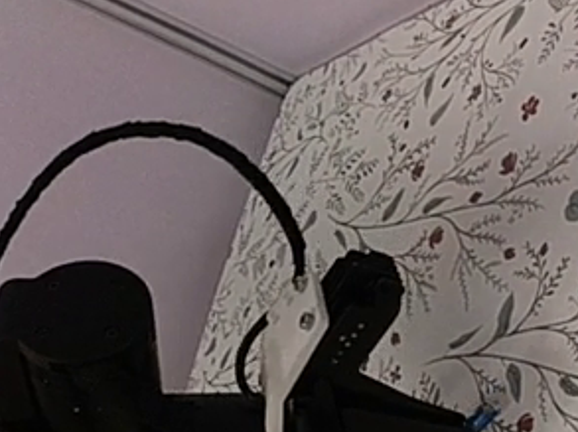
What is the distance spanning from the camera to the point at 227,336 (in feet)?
2.43

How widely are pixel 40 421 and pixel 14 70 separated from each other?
0.66m

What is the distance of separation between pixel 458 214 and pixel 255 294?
0.33 meters

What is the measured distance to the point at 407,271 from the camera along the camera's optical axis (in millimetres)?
465

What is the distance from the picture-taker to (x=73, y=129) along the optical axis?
84.2 cm

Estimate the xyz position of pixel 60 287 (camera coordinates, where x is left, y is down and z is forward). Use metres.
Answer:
(0.094, 0.027, 0.265)

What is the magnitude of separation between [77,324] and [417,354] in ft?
0.79

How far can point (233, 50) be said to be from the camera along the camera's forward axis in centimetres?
89.9

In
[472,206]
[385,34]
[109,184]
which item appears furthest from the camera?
[109,184]

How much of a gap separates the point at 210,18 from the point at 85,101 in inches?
7.54

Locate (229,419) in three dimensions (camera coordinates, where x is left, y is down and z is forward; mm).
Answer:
(29, 92, 299)

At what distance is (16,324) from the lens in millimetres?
248

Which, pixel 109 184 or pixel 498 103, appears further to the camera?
pixel 109 184

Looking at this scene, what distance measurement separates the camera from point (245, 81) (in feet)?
3.07

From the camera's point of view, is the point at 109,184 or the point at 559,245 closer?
the point at 559,245

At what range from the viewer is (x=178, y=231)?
882 millimetres

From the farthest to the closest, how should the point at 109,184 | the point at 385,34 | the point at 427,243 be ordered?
the point at 109,184 → the point at 385,34 → the point at 427,243

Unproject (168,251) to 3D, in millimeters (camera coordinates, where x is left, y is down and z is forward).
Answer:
(158, 45, 874)

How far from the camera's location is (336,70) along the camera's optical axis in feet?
2.48

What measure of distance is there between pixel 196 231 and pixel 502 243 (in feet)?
1.85

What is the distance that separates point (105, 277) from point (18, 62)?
653mm

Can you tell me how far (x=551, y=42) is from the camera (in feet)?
1.35

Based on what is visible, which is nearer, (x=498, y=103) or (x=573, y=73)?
(x=573, y=73)
